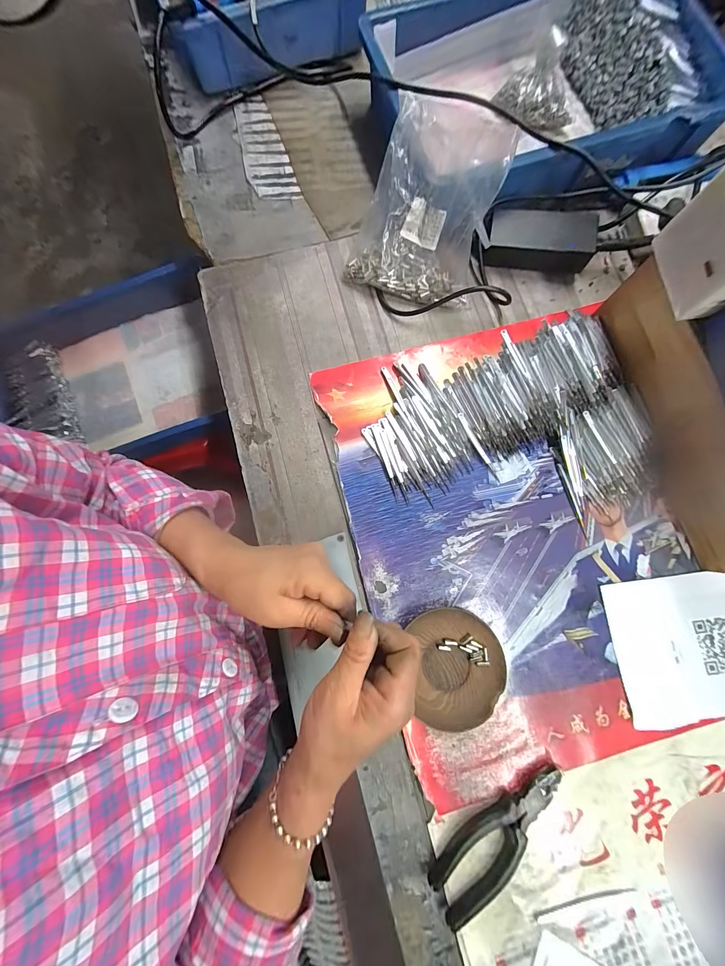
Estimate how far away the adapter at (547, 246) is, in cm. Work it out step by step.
Opposite edges: (482, 241), (596, 246)
True span across the view ~ 15.1 cm
Span in pixels = sqrt((596 - 482)**2 + (246 - 241)**2) = 114 px
Focal length ~ 320 px
Distance from the camera = focal length * true span / span in pixels = 320 * 15.1 / 114 = 42.4 cm
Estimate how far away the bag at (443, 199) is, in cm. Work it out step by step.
Opposite edges: (462, 102), (397, 297)
True span across the view ~ 24.4 cm
Span in pixels = sqrt((462 - 397)**2 + (297 - 102)**2) = 206 px
Distance from the camera = focal length * true span / span in pixels = 320 * 24.4 / 206 = 37.9 cm
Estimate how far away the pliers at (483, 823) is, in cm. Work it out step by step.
Opposite edges: (562, 775), (445, 915)
True span across the view ~ 18.2 cm
Span in pixels = sqrt((562 - 445)**2 + (915 - 775)**2) = 182 px
Distance from the camera = focal length * true span / span in pixels = 320 * 18.2 / 182 = 32.0 cm
